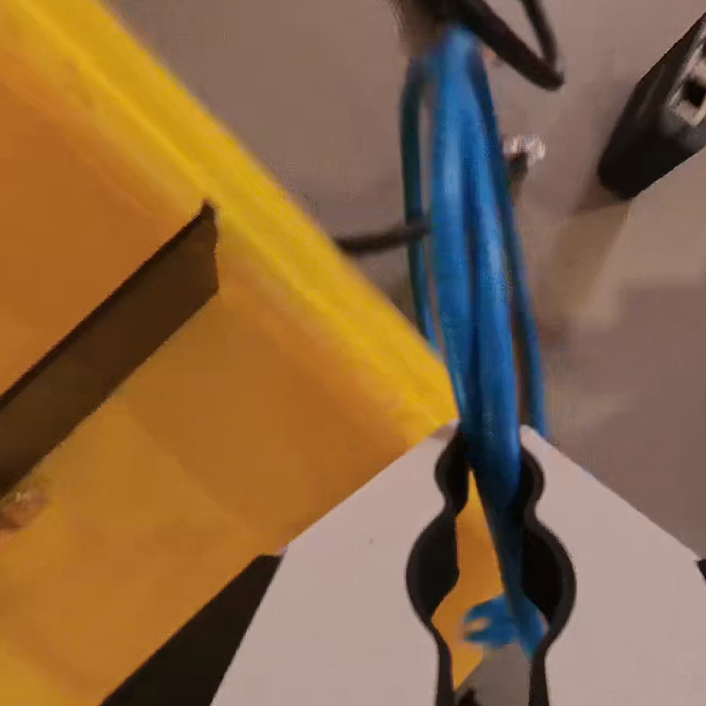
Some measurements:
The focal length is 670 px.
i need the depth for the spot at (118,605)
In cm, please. Around 24.6 centimetres.
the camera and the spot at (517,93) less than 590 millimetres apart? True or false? true
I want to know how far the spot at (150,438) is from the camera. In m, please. 0.256 metres from the camera.
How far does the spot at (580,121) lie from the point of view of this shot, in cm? Roughly 29.0 centimetres from the viewpoint.
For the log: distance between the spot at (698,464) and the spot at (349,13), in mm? Close to 228 millimetres.
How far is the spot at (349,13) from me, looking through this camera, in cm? Looks like 28.4 centimetres.
